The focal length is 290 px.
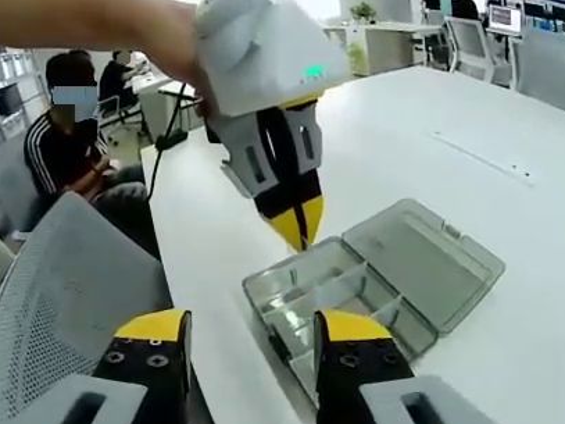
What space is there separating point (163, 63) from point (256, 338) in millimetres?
267

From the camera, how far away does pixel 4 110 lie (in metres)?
1.820

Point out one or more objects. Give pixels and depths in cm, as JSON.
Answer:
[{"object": "box", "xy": [339, 295], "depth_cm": 29.2}]

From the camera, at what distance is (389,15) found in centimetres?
453.3

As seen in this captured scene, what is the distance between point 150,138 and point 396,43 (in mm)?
3578

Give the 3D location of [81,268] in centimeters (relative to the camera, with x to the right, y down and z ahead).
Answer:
(-20.9, 6.7, 25.3)

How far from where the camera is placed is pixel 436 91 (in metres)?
0.826

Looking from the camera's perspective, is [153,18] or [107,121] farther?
[107,121]

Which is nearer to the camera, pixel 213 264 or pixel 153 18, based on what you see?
pixel 153 18

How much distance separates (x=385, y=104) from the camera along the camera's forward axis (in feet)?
2.496

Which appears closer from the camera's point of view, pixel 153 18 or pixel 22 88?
pixel 153 18

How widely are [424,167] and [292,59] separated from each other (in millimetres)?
438

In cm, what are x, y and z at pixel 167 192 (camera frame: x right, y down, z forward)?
(-22.4, -3.6, 54.1)

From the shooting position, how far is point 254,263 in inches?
14.57

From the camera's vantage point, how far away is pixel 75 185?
951 millimetres

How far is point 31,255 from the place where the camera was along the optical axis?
0.646 feet

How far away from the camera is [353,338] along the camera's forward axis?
90mm

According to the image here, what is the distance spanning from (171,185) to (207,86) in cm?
42.8
